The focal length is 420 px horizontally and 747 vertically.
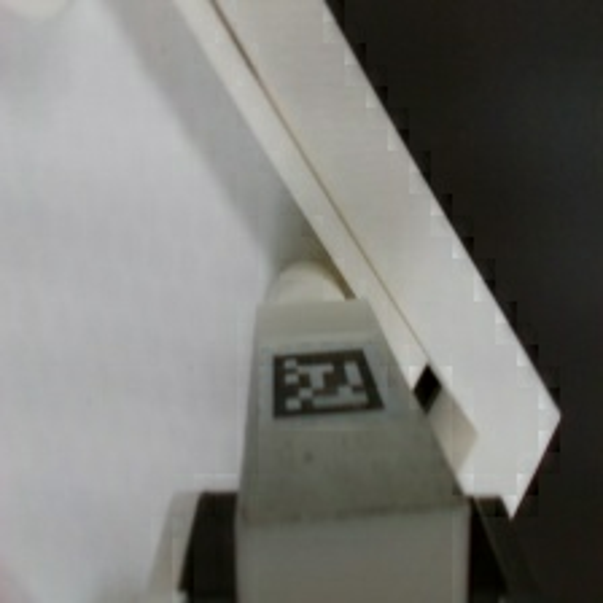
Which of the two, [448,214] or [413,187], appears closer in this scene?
[413,187]

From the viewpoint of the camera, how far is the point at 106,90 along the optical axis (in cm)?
14.1

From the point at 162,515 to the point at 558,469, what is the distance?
0.500 ft

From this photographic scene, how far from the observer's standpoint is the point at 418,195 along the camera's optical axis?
12.6 cm

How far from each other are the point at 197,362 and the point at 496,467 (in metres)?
0.102

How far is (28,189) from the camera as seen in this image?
0.466 ft

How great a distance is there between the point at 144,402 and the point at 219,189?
5.1 cm

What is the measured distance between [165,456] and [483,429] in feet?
0.358

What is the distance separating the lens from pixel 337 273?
0.143m

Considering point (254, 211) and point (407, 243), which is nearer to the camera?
point (407, 243)

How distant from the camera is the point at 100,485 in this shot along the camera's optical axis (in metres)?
0.153

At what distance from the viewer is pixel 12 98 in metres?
0.139

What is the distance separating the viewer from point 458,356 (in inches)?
5.21

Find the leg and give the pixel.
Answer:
[337, 405]

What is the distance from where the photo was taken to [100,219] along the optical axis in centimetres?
14.5

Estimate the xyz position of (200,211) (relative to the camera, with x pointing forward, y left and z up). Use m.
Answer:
(0.147, 0.036, 0.017)

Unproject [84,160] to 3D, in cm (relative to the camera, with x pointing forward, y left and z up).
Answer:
(14.3, 7.4, 2.6)
